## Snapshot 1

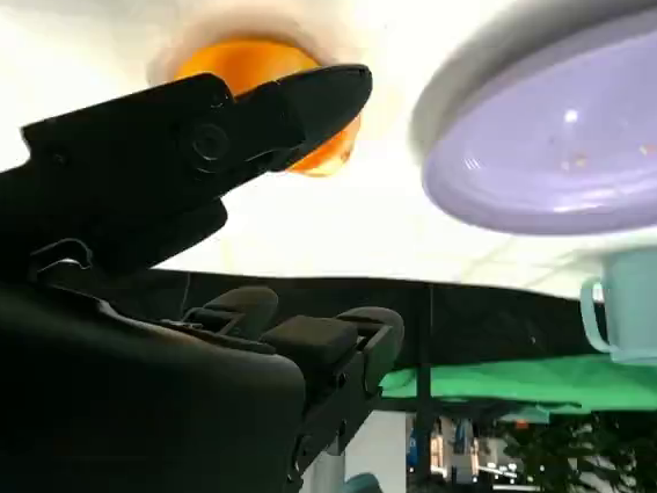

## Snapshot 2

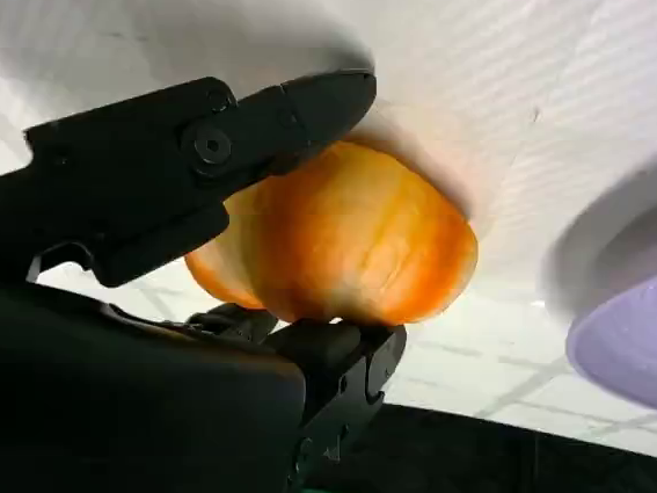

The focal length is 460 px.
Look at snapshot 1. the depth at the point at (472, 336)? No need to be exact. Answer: 86 centimetres
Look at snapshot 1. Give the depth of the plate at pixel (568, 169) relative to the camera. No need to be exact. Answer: 29 centimetres
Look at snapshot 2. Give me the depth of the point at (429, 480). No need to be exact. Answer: 69 centimetres
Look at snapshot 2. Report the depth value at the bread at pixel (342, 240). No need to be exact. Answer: 11 centimetres
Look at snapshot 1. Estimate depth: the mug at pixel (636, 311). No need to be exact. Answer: 41 centimetres
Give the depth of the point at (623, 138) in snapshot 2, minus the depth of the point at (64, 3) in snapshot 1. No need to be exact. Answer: -7 centimetres
